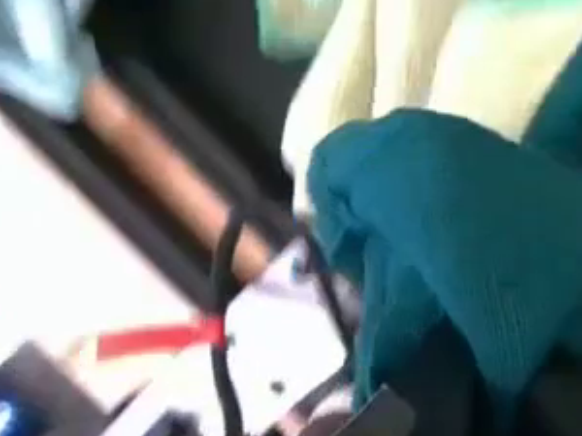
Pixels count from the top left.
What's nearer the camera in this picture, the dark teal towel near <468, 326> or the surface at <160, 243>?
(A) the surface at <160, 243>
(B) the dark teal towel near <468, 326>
(B)
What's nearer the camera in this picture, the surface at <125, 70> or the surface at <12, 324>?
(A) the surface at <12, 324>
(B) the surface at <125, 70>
(B)
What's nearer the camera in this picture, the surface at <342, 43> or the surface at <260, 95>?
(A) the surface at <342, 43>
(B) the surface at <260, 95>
(A)
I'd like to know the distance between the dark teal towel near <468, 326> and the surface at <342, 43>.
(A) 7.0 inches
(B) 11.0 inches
(A)
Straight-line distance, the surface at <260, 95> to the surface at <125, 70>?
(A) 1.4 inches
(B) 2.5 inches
(B)
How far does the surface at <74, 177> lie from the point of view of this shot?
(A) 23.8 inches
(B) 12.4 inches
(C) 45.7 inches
(B)
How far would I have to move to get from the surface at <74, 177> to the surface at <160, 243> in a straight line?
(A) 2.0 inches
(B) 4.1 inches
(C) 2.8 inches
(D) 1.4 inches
(A)
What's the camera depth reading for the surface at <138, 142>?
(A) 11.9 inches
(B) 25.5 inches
(A)
